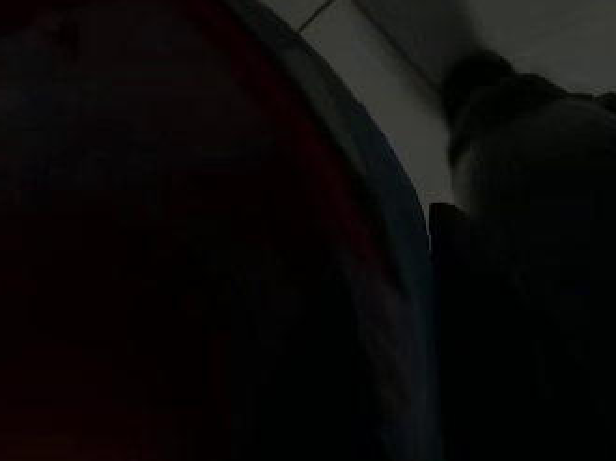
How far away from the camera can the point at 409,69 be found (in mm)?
625

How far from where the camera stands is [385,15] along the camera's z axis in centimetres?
60.7

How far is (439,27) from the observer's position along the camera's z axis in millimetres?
608

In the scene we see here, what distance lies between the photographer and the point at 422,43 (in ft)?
2.02

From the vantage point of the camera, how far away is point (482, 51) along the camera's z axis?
2.006ft

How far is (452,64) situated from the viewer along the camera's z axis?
0.62 m

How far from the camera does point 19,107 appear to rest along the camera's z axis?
5.41 inches
